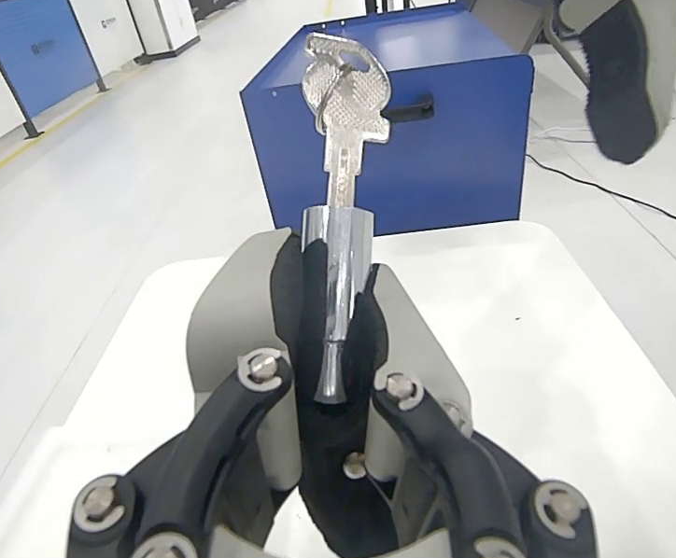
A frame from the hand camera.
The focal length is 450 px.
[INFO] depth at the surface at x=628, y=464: 0.349 metres
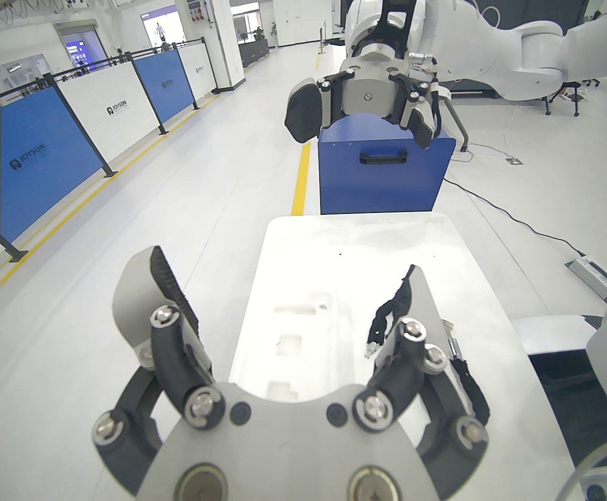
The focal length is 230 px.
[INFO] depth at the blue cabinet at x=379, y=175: 0.740 metres
